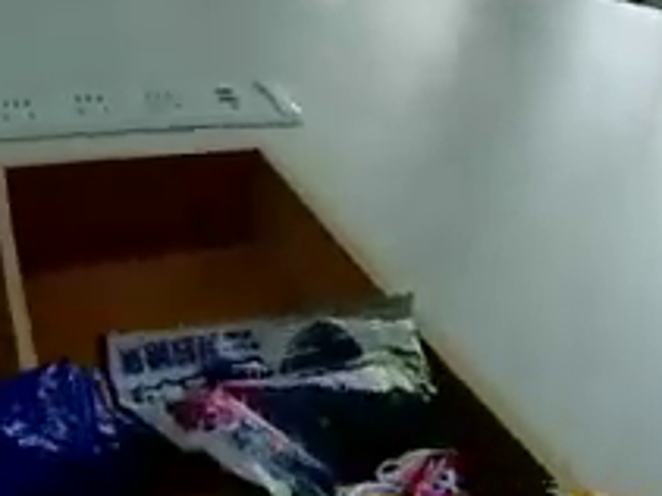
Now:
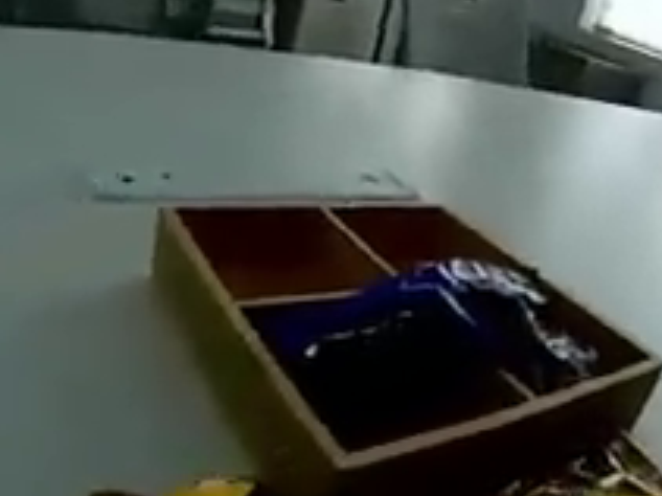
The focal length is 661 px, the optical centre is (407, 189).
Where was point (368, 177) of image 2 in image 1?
[225, 94]
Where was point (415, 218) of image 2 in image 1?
[198, 173]
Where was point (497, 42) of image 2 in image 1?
out of view
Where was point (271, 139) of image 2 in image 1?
[99, 44]
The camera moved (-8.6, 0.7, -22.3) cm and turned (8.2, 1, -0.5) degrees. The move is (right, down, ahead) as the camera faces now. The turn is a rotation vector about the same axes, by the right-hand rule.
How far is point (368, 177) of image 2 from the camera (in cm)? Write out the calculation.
Match in image 1: (225, 94)
Lens distortion: too large to triangulate
Estimated depth: about 62.0 cm
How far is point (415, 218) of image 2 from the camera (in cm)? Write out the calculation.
Match in image 1: (198, 173)
Lens distortion: too large to triangulate
Estimated depth: about 45.2 cm
